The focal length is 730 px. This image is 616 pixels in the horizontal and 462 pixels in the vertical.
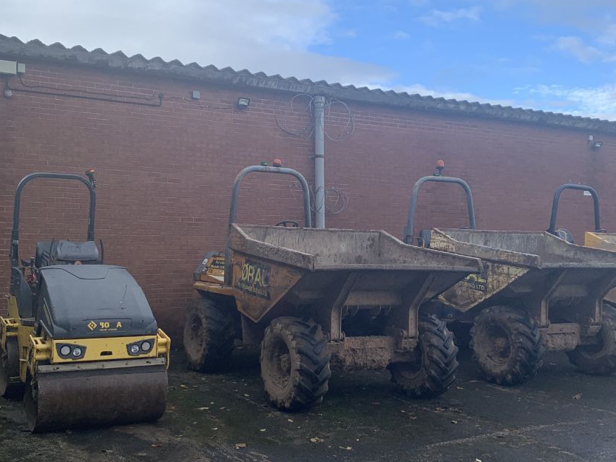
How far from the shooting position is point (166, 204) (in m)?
10.9

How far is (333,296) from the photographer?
7229 mm

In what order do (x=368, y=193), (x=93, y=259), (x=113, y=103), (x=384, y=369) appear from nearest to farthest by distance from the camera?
(x=93, y=259) → (x=384, y=369) → (x=113, y=103) → (x=368, y=193)

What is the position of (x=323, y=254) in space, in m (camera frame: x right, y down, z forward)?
(0.19, 0.29, 8.92)

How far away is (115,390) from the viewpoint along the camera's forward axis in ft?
20.1

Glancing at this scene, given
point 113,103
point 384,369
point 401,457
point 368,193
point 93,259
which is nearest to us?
point 401,457

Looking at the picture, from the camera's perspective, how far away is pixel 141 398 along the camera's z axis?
6273 millimetres

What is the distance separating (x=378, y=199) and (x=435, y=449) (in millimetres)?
7174

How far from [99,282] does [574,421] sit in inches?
187

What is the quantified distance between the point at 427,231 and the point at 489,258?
127cm

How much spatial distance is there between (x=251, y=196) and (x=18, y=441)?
6.43 metres

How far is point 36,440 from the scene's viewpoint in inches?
236

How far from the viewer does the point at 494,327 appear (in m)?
9.20

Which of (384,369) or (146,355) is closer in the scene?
(146,355)

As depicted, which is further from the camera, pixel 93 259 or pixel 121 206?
pixel 121 206

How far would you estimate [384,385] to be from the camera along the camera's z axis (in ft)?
28.2

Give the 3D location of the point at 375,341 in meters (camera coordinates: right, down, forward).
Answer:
(0.69, 1.14, 7.52)

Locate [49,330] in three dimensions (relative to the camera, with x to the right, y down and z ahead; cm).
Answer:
(-214, 83, 606)

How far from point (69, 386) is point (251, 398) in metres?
2.38

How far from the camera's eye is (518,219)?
14.5 metres

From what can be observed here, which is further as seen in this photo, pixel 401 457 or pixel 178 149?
pixel 178 149

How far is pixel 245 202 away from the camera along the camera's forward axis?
1175 cm

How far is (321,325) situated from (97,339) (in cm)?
233
